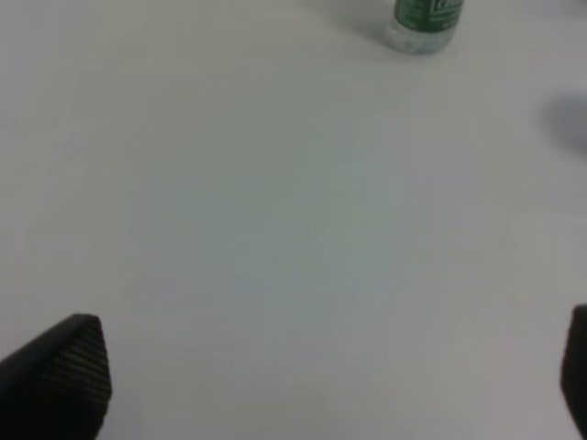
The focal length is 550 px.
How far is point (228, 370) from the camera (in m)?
0.33
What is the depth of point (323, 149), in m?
0.45
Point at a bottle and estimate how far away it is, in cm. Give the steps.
Location: (423, 25)
Endpoints: (387, 27), (455, 27)
Size in the image = 455 - 387 = 68 px
Actual size ≈ 6.4 cm
Depth = focal length · actual size / size in the image = 550 · 6.4 / 68 = 51.8 cm
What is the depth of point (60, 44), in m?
0.52
